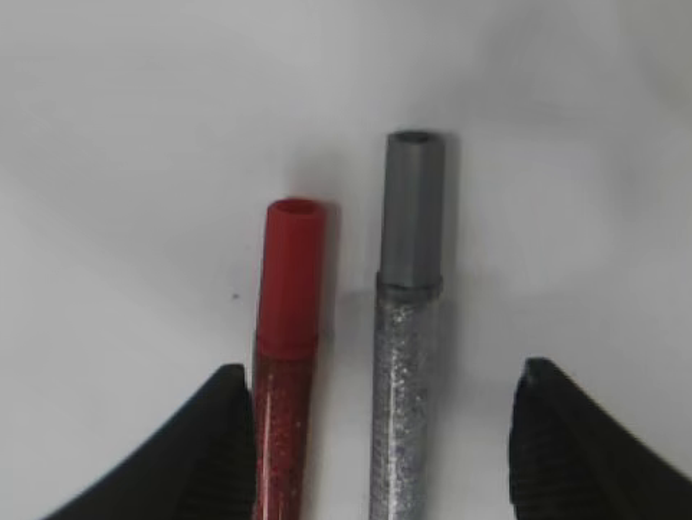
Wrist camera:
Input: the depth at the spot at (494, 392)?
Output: 0.163 m
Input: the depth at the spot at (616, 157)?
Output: 0.140 m
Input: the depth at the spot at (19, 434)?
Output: 0.192 m
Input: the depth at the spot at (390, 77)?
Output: 0.142 m
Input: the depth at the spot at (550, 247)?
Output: 0.149 m
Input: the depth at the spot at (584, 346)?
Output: 0.155 m
